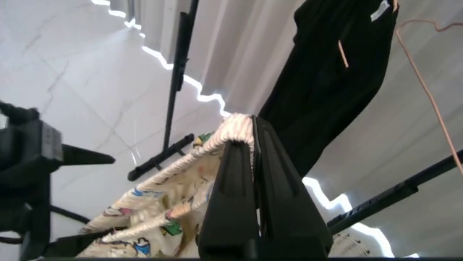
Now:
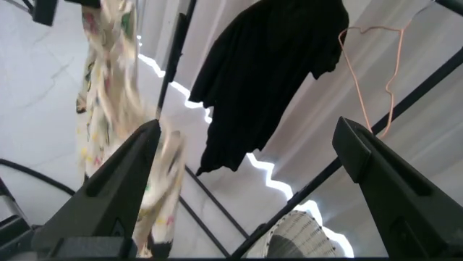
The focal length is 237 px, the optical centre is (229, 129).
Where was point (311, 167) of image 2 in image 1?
[342, 161]
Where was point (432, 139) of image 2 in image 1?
out of view
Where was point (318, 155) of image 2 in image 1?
[350, 149]
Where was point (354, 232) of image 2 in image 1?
[391, 226]
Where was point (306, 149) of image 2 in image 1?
[335, 144]
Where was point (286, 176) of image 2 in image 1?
[313, 171]
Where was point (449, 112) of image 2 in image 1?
out of view
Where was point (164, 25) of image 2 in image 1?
[162, 12]
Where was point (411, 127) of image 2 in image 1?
out of view
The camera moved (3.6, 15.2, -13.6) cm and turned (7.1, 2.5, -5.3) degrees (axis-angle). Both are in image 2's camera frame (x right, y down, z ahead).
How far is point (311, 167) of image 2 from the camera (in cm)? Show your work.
Match in image 1: (342, 161)
Lens distortion: small
Corrected for the turn = (342, 161) rotated by (-7.1, -2.5, 5.3) degrees = (328, 201)
Shift in y = 201 − 167 = 34 px
Pixels from centre = 201 − 129 = 72 px
Depth = (focal length × move down − pixels from centre × move ahead) ÷ shift = (237 × 15.2 − 72 × (-13.6)) ÷ 34 = (3602.4 − (-979.2)) ÷ 34 = 4581.6 ÷ 34 = 134.8 cm
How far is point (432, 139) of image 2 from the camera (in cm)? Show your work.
Match in image 1: out of view, so can't triangulate
Depth by eye ≈ 96.3 cm
